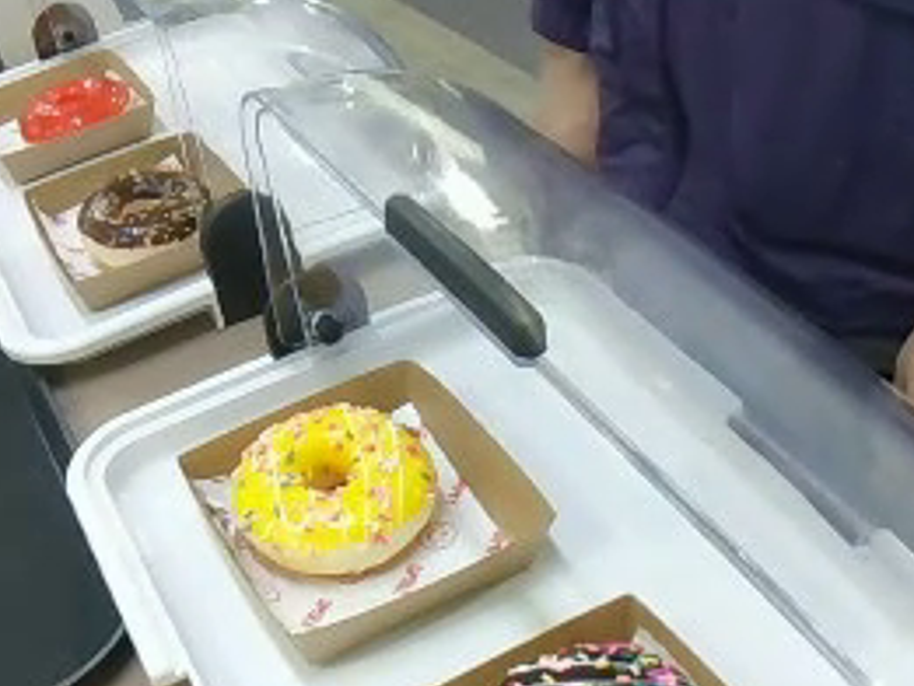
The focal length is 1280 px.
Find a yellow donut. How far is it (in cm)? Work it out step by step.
Pixel: (337, 481)
Opposite edges: (239, 523), (432, 459)
Size in pixels = √((432 - 239)² + (523 - 459)²) = 203 px
True size ≈ 9.1 cm
Distance = focal length · true size / size in pixels = 1280 · 9.1 / 203 = 57.4 cm
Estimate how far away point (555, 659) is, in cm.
48.2
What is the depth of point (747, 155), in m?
0.65
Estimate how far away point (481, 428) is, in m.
0.58
